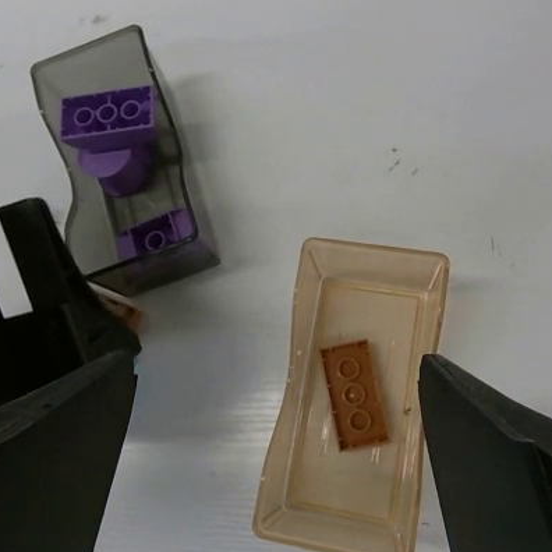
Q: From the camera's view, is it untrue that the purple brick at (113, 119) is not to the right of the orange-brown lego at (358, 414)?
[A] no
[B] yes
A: A
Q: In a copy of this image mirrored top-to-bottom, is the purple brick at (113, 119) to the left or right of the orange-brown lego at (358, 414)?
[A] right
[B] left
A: B
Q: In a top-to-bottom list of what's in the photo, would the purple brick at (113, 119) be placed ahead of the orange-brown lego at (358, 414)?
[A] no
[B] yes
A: B
